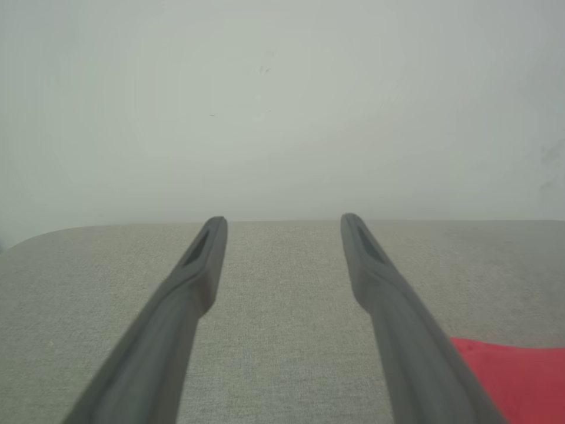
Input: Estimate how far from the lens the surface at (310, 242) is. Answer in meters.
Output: approx. 0.436 m
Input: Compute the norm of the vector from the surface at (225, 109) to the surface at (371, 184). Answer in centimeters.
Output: approx. 37.0 cm
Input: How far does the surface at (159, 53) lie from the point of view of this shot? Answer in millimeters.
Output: approx. 549 mm
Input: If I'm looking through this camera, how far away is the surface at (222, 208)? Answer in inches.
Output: approx. 26.8 in
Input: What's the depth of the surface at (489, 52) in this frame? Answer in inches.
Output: approx. 22.4 in
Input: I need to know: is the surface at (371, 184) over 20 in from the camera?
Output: yes
